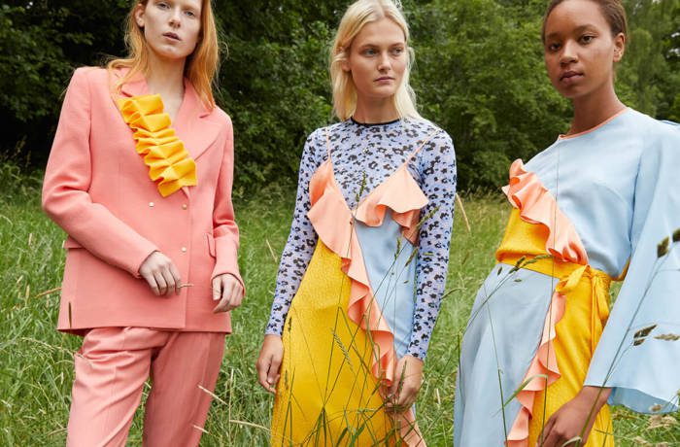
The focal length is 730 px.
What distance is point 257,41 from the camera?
1237 cm

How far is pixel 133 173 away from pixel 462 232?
6.84 meters

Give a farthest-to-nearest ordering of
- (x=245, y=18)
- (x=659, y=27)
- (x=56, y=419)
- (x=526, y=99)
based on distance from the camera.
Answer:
(x=659, y=27)
(x=526, y=99)
(x=245, y=18)
(x=56, y=419)

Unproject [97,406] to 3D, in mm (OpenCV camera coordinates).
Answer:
(-644, 487, 1931)

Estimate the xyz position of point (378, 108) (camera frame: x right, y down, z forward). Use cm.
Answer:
(12, -37, 236)

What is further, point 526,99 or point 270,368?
point 526,99

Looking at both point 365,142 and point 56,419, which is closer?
point 365,142

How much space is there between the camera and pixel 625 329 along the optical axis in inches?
67.0

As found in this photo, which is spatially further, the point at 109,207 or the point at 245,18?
the point at 245,18

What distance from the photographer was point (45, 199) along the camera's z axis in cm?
206

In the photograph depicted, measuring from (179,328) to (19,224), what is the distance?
12.7 ft

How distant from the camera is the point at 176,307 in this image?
2.10 m

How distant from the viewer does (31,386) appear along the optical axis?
3.18 m

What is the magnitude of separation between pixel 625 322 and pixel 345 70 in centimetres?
125

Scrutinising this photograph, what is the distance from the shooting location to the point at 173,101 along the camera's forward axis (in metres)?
2.29

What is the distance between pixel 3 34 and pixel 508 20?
59.1 feet

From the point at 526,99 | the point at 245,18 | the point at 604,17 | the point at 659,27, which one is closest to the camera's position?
the point at 604,17

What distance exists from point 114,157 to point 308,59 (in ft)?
35.5

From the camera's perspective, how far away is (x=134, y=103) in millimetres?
2133

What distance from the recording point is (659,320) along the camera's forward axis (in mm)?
1685

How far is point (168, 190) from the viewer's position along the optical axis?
2125mm

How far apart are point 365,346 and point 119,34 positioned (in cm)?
1088

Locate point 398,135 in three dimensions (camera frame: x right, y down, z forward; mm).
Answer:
(187, -279, 2309)
